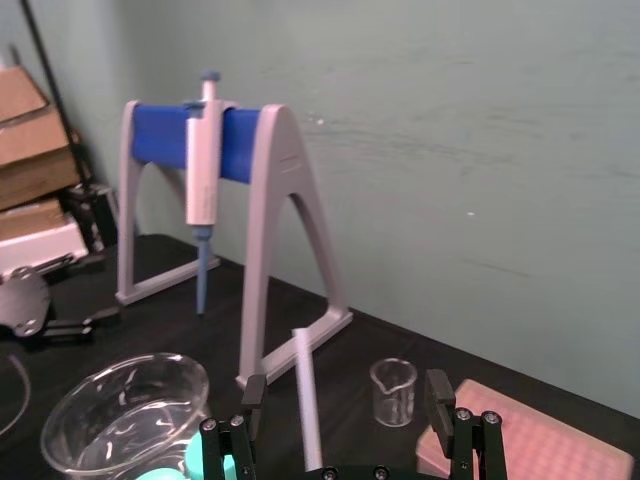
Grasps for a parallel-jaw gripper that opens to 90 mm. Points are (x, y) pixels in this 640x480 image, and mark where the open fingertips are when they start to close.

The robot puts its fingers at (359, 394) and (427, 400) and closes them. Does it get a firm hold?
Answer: Yes

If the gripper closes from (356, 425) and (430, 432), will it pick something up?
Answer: No

